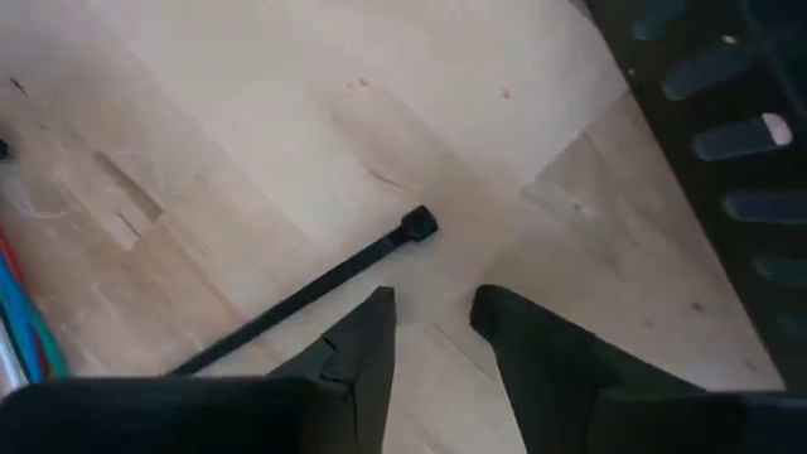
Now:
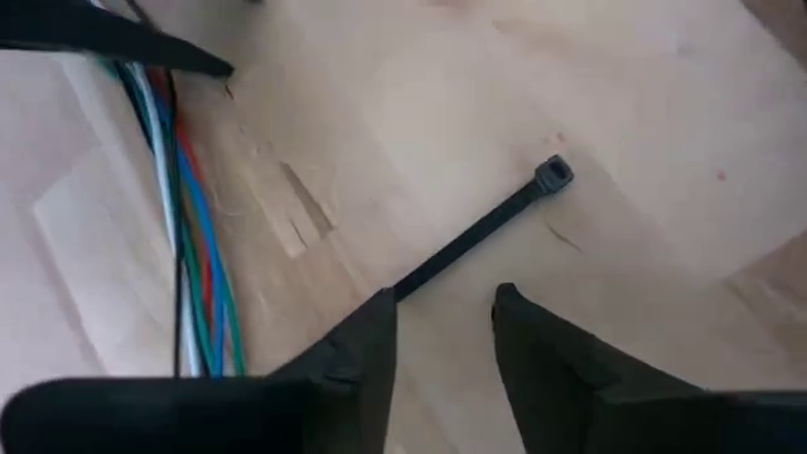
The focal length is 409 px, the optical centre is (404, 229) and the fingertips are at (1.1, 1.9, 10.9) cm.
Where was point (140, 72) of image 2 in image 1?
out of view
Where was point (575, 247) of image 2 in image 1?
[397, 185]
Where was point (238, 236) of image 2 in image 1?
[65, 238]
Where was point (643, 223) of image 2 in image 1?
[449, 151]
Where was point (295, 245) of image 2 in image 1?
[127, 236]
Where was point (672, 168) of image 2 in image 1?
[464, 94]
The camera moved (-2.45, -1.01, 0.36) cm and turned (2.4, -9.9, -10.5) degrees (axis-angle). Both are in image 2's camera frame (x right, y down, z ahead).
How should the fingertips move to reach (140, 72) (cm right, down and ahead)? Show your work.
Same point in image 1: out of view, so can't triangulate
Estimated depth ≈ 13.8 cm
Right of the camera = (x - centre x) × depth / focal length = (140 - 404) × 13.8 / 409 = -8.9 cm
Down from the camera = (y - centre y) × depth / focal length = (72 - 229) × 13.8 / 409 = -5.3 cm
From the fingertips = (right, down, depth) - fingertips = (-8.9, -5.3, 13.8) - (1.1, 1.9, 10.9) = (-10.0, -7.2, 2.9) cm
If I closed now, would that point be between the fingertips? no
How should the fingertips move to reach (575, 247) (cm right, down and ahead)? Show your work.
Same point in image 1: (397, 185)
Lens distortion: small
Without the rotation = (397, 185) rotated by (-2.4, 9.9, 10.5) degrees = (474, 208)
Disparity in x = 474 - 575 = -101 px
Pixels from centre = 474 - 404 = 70 px
Depth = (focal length × move right - pixels from centre × move ahead) / disparity = (409 × (-2.45) - 70 × 0.36) / (-101) = (-1002.05 - 25.2) / (-101) = -1027.25 / (-101) = 10.2 cm
Right of the camera = (x - centre x) × depth / focal length = (575 - 404) × 10.2 / 409 = 4.3 cm
Down from the camera = (y - centre y) × depth / focal length = (247 - 229) × 10.2 / 409 = 0.4 cm
From the fingertips = (right, down, depth) - fingertips = (4.3, 0.4, 10.2) - (1.1, 1.9, 10.9) = (3.2, -1.5, -0.7) cm
If I closed now, would that point be between the fingertips? maybe
